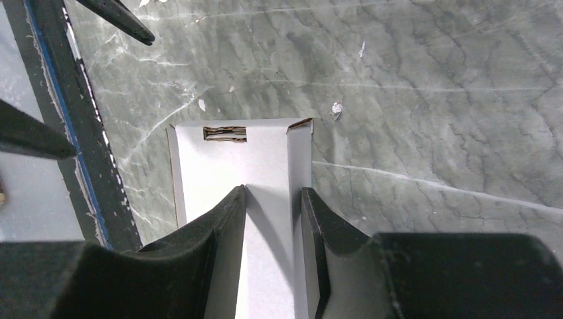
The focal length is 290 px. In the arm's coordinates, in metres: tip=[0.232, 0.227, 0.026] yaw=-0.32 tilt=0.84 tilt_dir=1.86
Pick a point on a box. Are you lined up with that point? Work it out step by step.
Box: at (251, 152)
Going straight down, the gripper lands at: (275, 194)
Error right in the image ≈ -0.008 m
Error up in the image ≈ 0.023 m
Image right, in the arm's axes = (cos(yaw), sin(yaw)) = (cos(-0.32), sin(-0.32)) = (0.949, -0.315)
Image up, in the arm's axes = (-sin(yaw), cos(yaw)) = (0.315, 0.949)
Move = error right × image right + error up × image up = -0.008 × (0.949, -0.315) + 0.023 × (0.315, 0.949) = (0.000, 0.024) m
Target = tip + move = (0.232, 0.227) + (0.000, 0.024) = (0.232, 0.251) m
Distance to move = √(0.000² + 0.024²) = 0.024 m
Lined up (within 0.02 m)? 0.024 ≥ 0.02, so no
